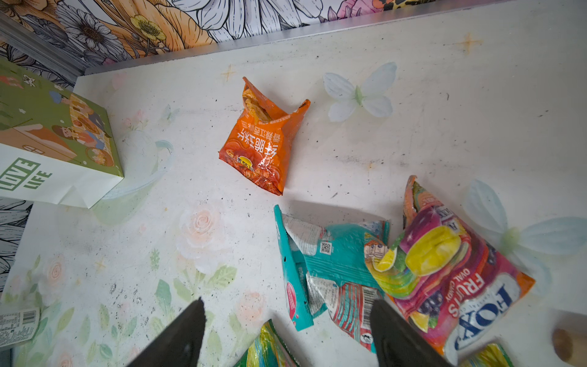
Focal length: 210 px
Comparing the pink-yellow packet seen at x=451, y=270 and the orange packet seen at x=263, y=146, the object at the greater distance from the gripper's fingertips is the orange packet.
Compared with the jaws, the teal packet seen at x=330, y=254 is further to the right in the image.
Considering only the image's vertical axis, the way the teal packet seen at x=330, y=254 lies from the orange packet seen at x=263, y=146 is down.
